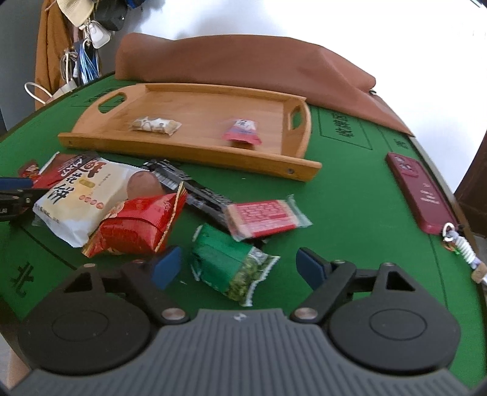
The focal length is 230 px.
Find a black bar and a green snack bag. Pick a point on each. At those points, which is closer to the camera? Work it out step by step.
Black bar: pixel (195, 189), depth ≈ 21.2 cm
Green snack bag: pixel (231, 262), depth ≈ 14.4 cm
Depths: 14.4 < 21.2
Closer: green snack bag
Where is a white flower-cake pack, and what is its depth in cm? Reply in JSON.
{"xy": [82, 195], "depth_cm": 17.5}
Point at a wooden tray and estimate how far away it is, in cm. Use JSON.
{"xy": [189, 152], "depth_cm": 25.1}
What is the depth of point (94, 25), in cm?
56.8
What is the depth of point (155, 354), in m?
0.040
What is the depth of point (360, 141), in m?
0.355
